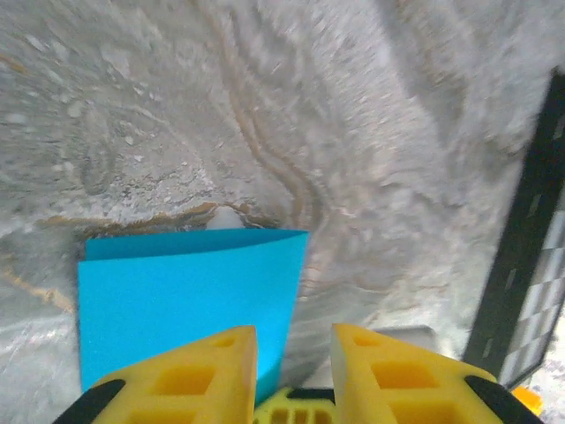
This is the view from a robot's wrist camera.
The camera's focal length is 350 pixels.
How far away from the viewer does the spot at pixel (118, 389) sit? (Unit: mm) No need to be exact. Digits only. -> 61
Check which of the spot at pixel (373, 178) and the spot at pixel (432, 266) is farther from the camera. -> spot at pixel (432, 266)
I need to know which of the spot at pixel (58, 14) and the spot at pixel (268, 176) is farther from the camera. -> spot at pixel (268, 176)
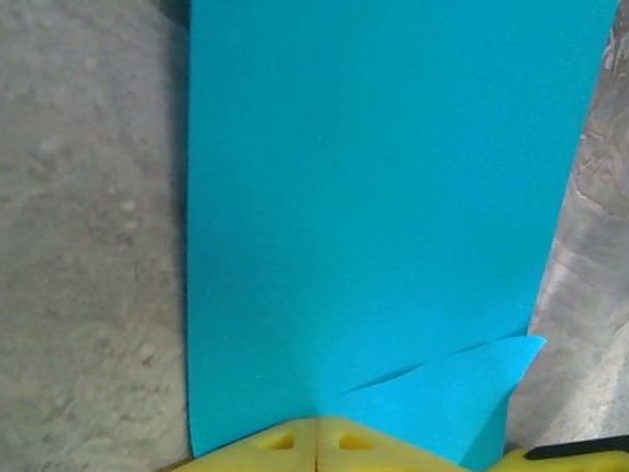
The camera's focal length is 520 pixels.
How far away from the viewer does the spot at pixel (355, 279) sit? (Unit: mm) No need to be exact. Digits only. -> 88
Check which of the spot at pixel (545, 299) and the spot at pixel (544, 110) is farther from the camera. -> spot at pixel (545, 299)
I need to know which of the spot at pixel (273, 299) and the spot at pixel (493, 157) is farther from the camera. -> spot at pixel (493, 157)
